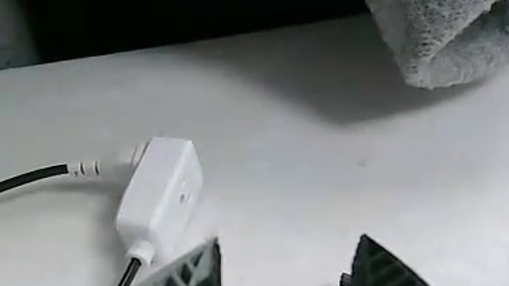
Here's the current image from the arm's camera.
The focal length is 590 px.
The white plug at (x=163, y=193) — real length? about 2.0 in
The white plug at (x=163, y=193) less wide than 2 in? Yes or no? yes
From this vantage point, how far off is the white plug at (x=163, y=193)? about 9.0 in
